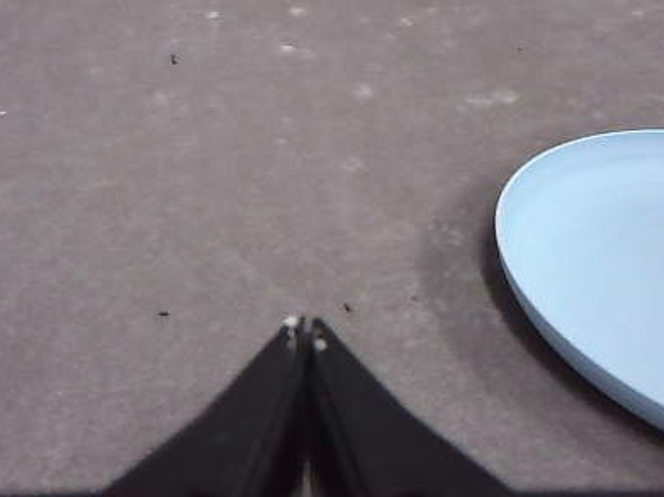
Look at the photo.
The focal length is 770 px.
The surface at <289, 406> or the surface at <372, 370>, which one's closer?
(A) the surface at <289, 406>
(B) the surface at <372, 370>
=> A
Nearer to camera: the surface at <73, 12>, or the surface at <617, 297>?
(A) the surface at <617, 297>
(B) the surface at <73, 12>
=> A
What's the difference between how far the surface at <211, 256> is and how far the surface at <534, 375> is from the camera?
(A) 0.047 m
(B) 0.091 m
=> A
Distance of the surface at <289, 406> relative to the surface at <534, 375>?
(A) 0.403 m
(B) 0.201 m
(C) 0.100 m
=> B
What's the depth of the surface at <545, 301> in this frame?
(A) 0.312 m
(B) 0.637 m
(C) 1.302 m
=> A
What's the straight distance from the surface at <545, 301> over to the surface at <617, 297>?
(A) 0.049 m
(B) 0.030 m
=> B
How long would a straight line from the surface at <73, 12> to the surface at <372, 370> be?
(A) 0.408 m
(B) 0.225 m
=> A
